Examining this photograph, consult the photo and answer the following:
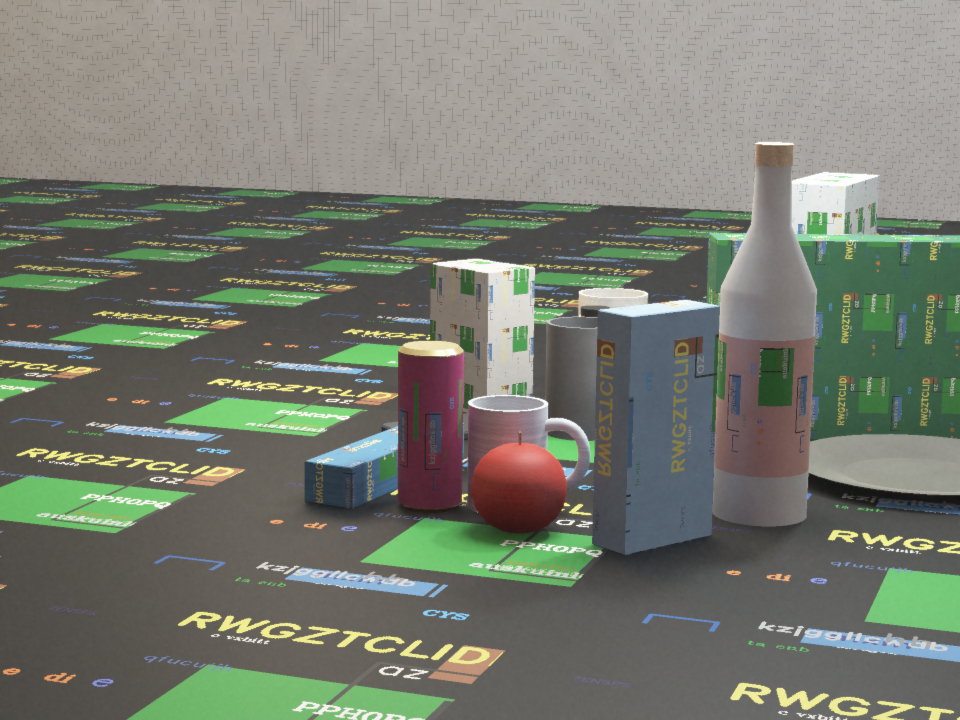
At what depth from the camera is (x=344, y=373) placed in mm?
2069

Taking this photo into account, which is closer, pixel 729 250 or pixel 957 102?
pixel 729 250

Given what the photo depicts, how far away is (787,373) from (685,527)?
14.8 centimetres

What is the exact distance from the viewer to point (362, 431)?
1.775 metres

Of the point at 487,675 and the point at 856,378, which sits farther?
the point at 856,378

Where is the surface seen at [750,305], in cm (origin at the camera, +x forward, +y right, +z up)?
(142.7, 21.2, 4.3)

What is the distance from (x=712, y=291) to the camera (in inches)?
68.93

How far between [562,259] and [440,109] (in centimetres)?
116.3

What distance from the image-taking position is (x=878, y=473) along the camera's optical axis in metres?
1.616

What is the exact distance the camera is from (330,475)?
4.898 feet

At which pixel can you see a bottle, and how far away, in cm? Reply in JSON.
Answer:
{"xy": [765, 361], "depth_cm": 143.0}

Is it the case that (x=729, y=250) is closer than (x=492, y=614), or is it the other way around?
(x=492, y=614)

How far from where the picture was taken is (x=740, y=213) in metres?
3.933

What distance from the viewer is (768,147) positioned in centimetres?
142.5

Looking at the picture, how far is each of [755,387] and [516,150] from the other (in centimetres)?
274.6

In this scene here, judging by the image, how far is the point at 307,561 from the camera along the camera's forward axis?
1.343 metres

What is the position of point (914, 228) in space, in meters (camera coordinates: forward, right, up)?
(3.678, 0.876, 0.265)

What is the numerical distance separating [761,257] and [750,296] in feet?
0.106
